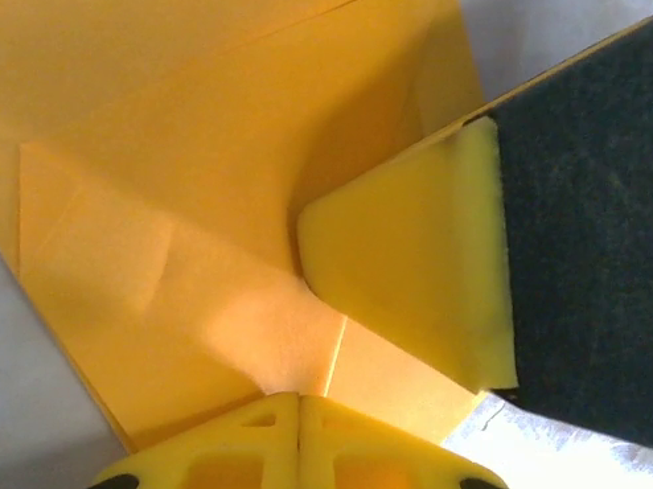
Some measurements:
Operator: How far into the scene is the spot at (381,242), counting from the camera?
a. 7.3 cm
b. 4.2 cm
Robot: a. 7.3 cm
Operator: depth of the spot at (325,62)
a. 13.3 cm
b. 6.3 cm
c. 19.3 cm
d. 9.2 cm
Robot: d. 9.2 cm
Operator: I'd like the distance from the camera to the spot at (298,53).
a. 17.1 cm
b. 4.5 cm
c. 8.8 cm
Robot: c. 8.8 cm
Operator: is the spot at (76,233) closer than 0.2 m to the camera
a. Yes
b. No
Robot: a. Yes
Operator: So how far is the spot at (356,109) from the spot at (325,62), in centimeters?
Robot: 1.0 cm.
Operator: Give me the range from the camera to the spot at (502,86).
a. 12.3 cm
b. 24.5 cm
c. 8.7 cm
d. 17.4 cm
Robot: a. 12.3 cm
